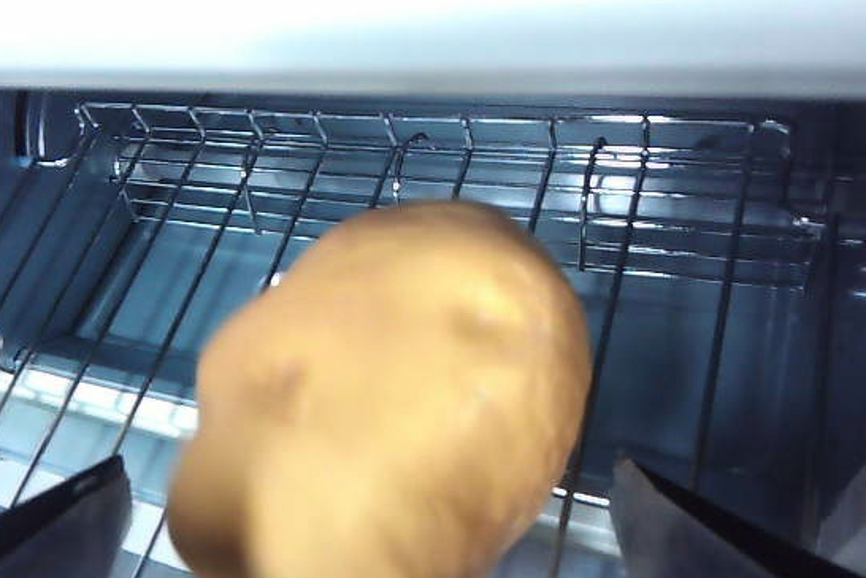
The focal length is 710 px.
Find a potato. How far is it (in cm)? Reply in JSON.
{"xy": [384, 420], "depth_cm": 9.8}
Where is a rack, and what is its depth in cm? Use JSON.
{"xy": [325, 178], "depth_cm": 27.7}
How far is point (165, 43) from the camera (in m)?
0.08
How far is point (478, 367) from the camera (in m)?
0.10
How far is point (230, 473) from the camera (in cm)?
10.2
